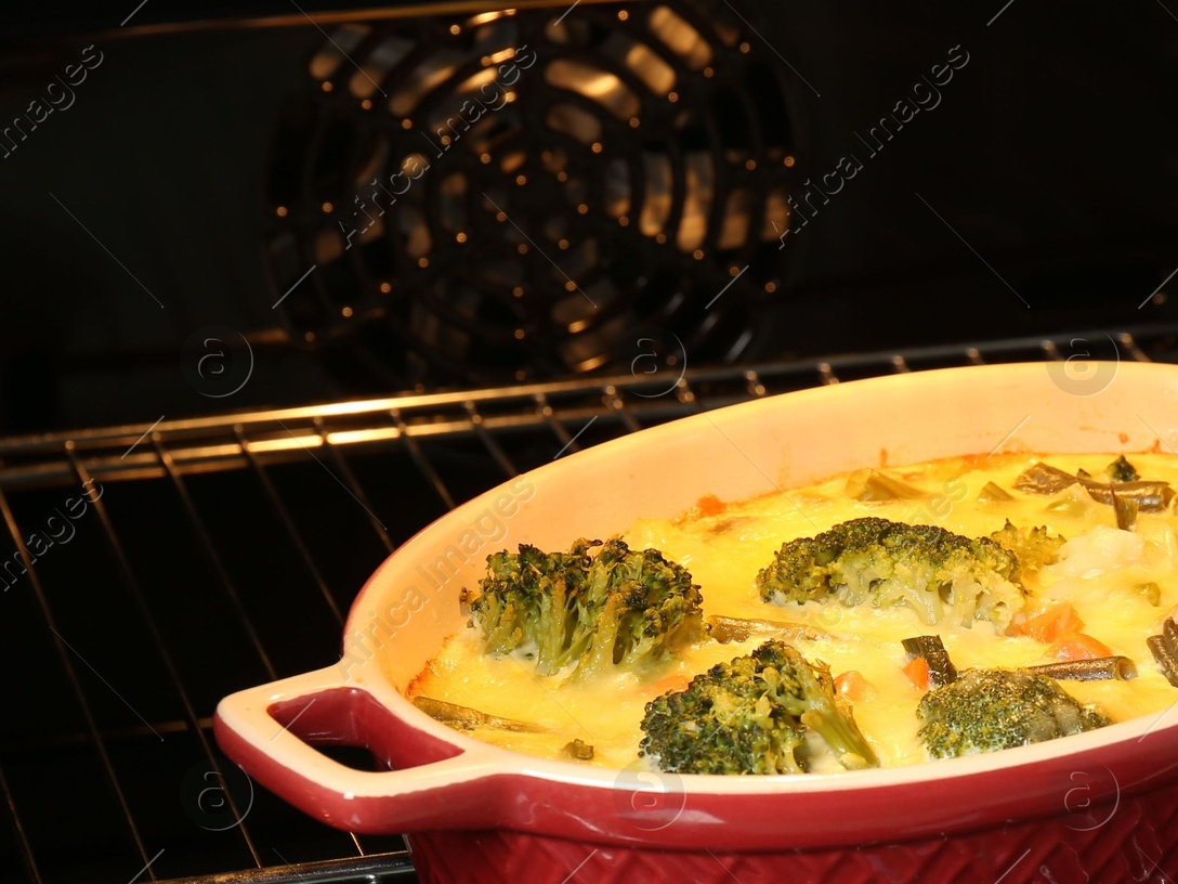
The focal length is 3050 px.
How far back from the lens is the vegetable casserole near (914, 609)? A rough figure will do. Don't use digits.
Seven hundred thirty-three millimetres.
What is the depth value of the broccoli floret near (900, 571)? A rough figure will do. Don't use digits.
Seven hundred twenty-nine millimetres.
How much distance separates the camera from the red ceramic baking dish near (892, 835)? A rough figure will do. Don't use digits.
Six hundred twenty-two millimetres.
